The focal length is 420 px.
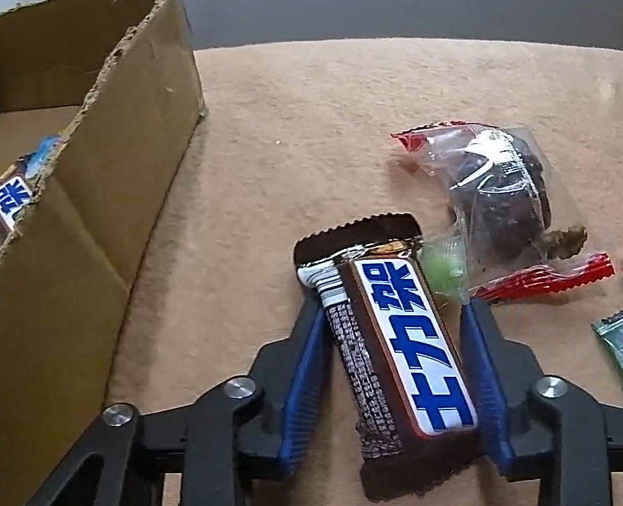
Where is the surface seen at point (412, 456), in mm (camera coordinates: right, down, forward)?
(22, 50, 91)

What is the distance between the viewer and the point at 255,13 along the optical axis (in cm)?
56.0

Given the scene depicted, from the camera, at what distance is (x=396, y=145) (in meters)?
0.17

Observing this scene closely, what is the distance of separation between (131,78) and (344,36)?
56.8 cm

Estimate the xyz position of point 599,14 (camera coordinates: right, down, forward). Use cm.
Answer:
(48.5, -40.9, 51.4)

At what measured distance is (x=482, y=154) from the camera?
127 millimetres

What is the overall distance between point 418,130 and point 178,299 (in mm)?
111

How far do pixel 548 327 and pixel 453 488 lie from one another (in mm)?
60

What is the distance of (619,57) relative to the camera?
20.0 centimetres

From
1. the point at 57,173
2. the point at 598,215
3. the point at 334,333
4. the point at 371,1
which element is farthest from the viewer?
the point at 371,1

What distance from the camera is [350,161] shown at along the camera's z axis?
0.16m

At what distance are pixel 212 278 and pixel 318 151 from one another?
66 millimetres

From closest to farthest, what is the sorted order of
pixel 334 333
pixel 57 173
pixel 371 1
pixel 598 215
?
pixel 57 173 < pixel 334 333 < pixel 598 215 < pixel 371 1

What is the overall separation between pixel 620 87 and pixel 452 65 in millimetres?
108

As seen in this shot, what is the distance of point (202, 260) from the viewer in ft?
0.47

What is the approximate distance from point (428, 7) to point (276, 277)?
0.58m

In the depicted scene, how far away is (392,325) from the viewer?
4.16 inches

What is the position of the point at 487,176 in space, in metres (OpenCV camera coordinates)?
(0.055, -0.024, 0.123)

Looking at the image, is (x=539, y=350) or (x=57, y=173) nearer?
(x=57, y=173)

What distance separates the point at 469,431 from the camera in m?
0.09

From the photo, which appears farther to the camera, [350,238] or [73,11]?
[73,11]

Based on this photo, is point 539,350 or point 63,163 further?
point 539,350

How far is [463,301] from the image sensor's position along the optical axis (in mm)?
117
